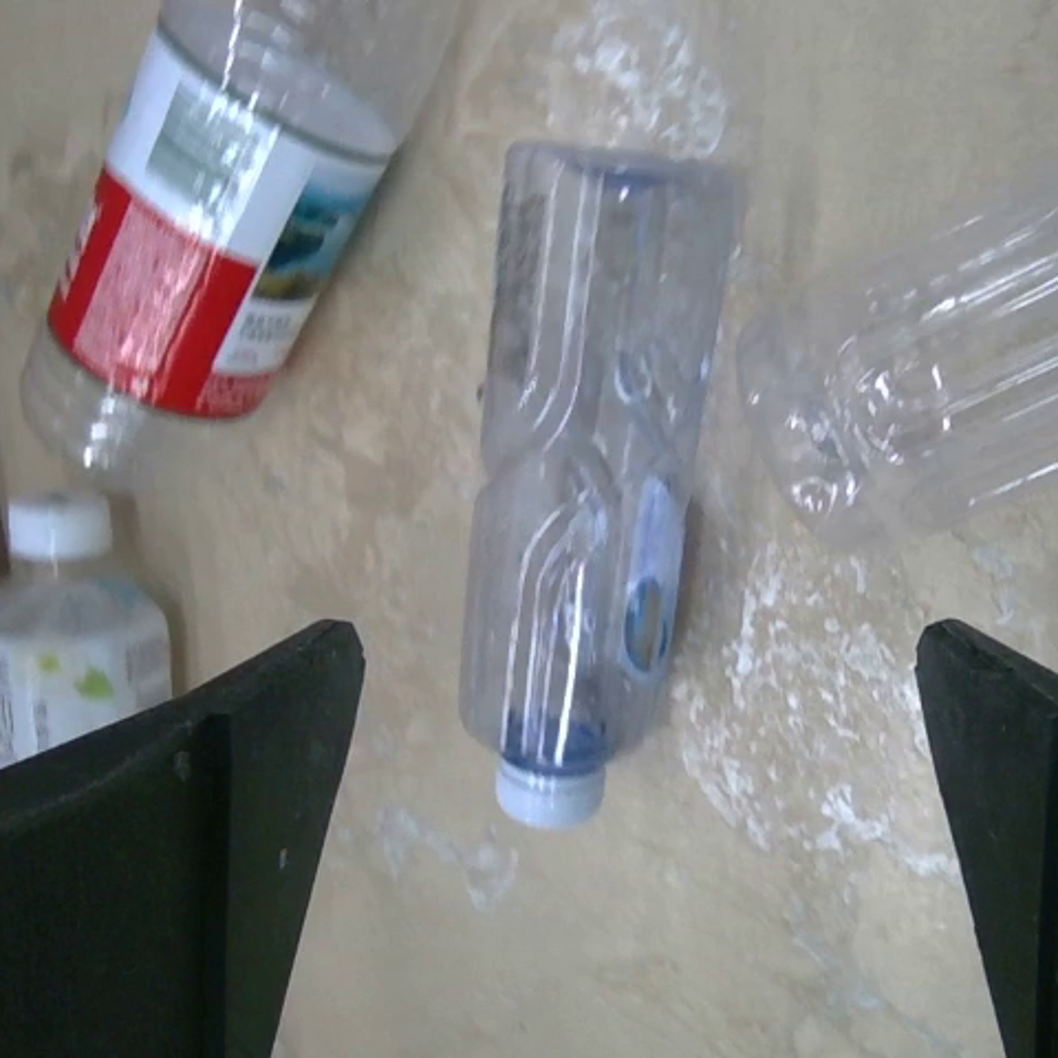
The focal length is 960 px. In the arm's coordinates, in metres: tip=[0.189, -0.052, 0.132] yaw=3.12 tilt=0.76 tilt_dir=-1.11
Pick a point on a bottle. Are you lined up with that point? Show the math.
Bottle: pixel (283, 82)
Spot straight below the gripper: (824, 500)
Gap right in the picture ≈ -0.118 m
Gap up in the picture ≈ 0.103 m
Picture right, in the arm's axes = (cos(yaw), sin(yaw)) = (cos(3.12), sin(3.12)) = (-1.000, 0.022)
Picture up, in the arm's axes = (-sin(yaw), cos(yaw)) = (-0.022, -1.000)
Move = gap right * picture right + gap up * picture up = -0.118 * (-1.000, 0.022) + 0.103 * (-0.022, -1.000) = (0.116, -0.106) m
New position = tip + move = (0.189, -0.052) + (0.116, -0.106) = (0.305, -0.158) m
Distance to move = sqrt(0.116^2 + (-0.106)^2) = 0.157 m
Lined up (within 0.02 m)? 0.157 >= 0.02, so no
